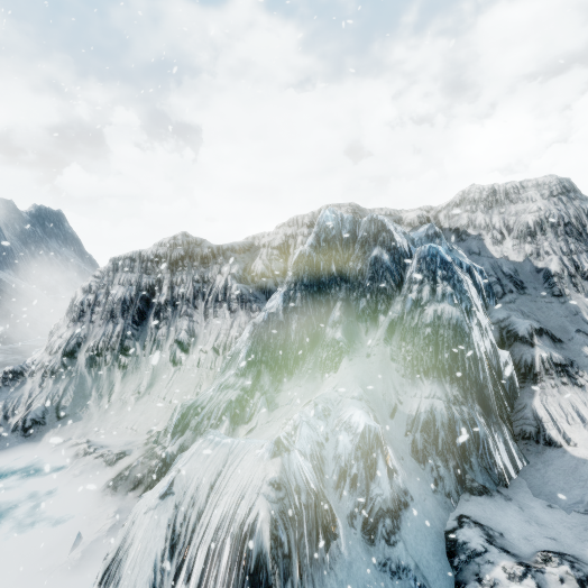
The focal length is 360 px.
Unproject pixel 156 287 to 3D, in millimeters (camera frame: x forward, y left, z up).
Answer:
(12157, 4685, 207)

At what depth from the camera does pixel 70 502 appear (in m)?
6.37

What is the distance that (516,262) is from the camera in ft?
32.9

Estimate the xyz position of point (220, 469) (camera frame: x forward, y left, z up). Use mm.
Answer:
(4696, 962, -2294)

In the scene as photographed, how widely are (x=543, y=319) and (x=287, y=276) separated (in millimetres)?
6199

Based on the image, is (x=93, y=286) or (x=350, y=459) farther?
(x=93, y=286)

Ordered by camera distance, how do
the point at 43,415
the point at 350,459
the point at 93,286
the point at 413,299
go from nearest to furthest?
the point at 350,459 → the point at 413,299 → the point at 43,415 → the point at 93,286

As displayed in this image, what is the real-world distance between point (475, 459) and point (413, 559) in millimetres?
2050

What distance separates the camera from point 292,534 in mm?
3697

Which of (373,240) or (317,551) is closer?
(317,551)

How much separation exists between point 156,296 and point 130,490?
22.9ft

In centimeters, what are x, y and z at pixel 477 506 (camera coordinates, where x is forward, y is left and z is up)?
(495, -250, -290)

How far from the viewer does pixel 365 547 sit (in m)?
4.22

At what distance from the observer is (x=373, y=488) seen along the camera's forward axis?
474 cm

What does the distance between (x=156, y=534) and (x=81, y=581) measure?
59.1 inches

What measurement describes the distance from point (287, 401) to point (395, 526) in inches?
120

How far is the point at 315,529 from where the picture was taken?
3931 millimetres

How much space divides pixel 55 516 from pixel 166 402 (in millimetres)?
3586

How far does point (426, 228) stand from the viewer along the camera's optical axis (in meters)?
11.1

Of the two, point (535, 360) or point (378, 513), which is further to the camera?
point (535, 360)

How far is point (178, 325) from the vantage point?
37.2 feet

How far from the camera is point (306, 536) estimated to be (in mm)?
3799

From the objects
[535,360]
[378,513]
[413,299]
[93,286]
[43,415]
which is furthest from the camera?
[93,286]
